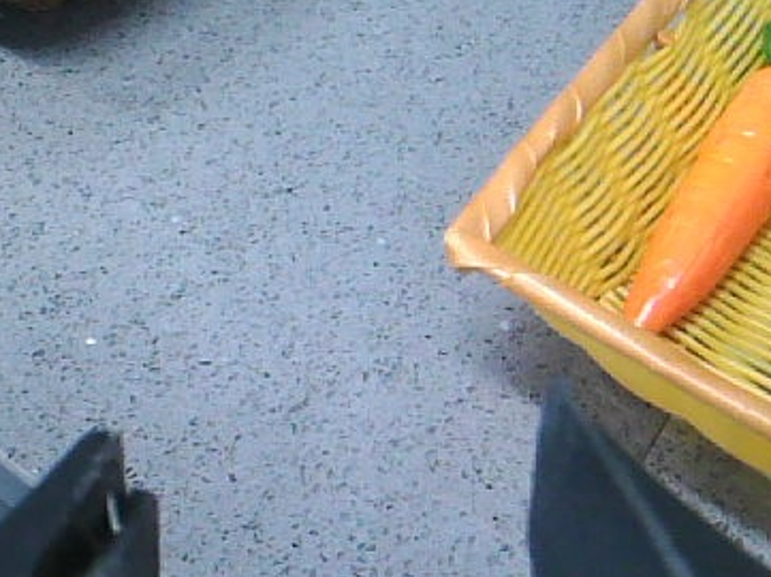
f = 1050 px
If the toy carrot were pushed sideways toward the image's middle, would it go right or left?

Left

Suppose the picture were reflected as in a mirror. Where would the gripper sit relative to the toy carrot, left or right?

Right

